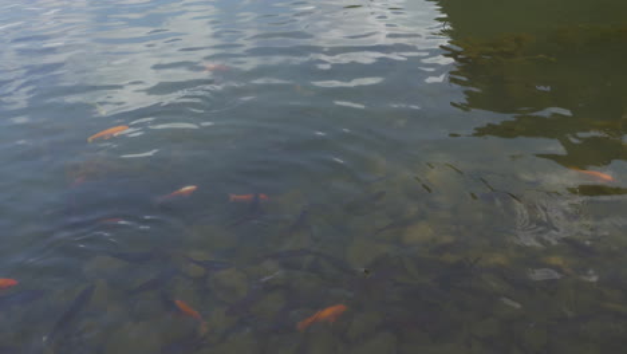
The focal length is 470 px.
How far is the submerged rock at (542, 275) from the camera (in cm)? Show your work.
Edges: (528, 276), (560, 274)
Actual size ~ 28.6 cm
Size in the image = sqrt((560 - 528)**2 + (276 - 274)**2) = 32 px
Depth = focal length * actual size / size in the image = 470 * 28.6 / 32 = 420.1 cm
